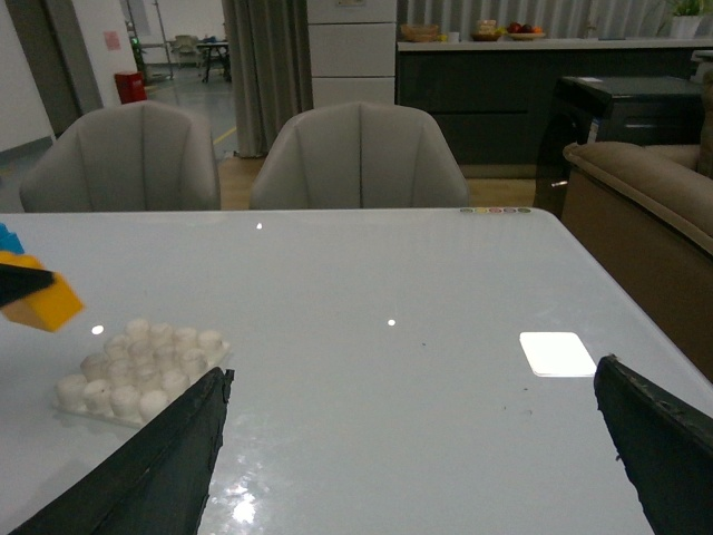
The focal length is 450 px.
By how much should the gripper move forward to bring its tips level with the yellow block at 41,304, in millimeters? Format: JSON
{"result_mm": 193}
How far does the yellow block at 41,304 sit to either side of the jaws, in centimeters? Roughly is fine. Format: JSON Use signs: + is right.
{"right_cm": -24}
